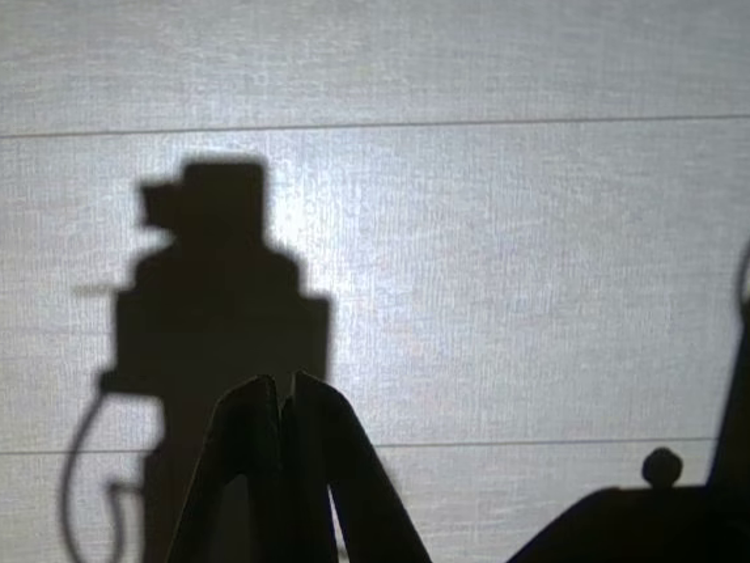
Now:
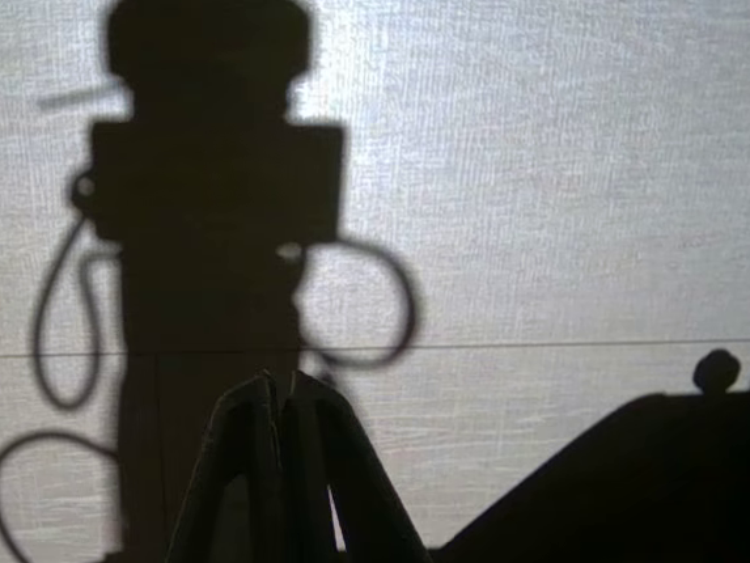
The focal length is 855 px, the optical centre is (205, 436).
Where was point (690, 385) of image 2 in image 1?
[640, 480]
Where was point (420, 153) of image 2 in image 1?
[391, 281]
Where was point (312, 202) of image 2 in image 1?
[302, 321]
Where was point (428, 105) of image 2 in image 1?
[395, 243]
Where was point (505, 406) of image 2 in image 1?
[478, 498]
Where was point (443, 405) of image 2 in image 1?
[422, 497]
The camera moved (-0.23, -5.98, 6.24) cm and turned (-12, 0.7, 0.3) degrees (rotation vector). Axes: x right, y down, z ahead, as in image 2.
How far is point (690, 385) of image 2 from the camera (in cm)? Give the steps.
In image 1: (640, 480)
Lens distortion: small
Corrected for the turn = (640, 480) rotated by (12, -0.7, -0.3) degrees = (632, 298)
Parallax in y = 298 - 385 = -87 px
Pixels from centre = 298 - 436 = -138 px
Depth = (focal length * move down - pixels from centre * move ahead) / parallax = (855 * (-5.98) - (-138) * 6.24) / (-87) = (-5112.9 - (-861.12)) / (-87) = -4251.78 / (-87) = 48.9 cm
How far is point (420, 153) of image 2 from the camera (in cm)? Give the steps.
In image 1: (391, 281)
Lens distortion: small
Corrected for the turn = (391, 281) rotated by (12, -0.7, -0.3) degrees = (390, 85)
Parallax in y = 85 - 153 = -68 px
Pixels from centre = 85 - 436 = -351 px
Depth = (focal length * move down - pixels from centre * move ahead) / parallax = (855 * (-5.98) - (-351) * 6.24) / (-68) = (-5112.9 - (-2190.24)) / (-68) = -2922.66 / (-68) = 43.0 cm
